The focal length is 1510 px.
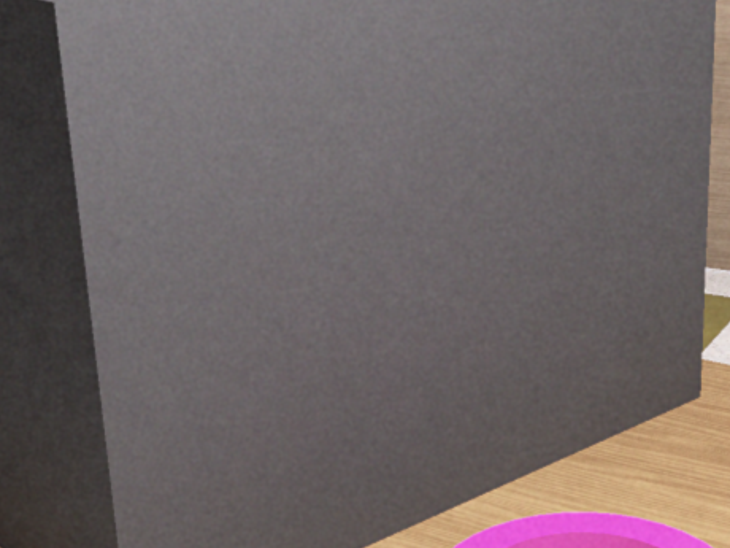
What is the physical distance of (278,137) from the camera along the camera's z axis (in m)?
0.51

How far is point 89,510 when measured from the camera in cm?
51.5

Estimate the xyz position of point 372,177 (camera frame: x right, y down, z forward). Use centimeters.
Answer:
(0.3, -3.4, 53.4)

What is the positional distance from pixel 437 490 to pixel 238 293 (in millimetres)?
135

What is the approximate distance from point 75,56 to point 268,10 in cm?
6.9

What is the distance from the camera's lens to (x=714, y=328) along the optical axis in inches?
30.30

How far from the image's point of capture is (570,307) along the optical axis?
0.62 metres

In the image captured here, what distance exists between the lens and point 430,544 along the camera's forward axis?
57.6 centimetres

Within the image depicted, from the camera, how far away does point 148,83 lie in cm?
47.0

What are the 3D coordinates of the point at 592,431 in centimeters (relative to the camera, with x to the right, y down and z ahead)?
(9.8, 6.8, 64.6)

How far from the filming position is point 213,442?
0.52 meters

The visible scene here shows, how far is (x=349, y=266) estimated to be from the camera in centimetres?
53.8

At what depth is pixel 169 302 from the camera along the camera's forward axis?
49.4cm

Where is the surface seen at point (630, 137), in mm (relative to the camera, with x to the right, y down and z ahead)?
(109, -56, 616)
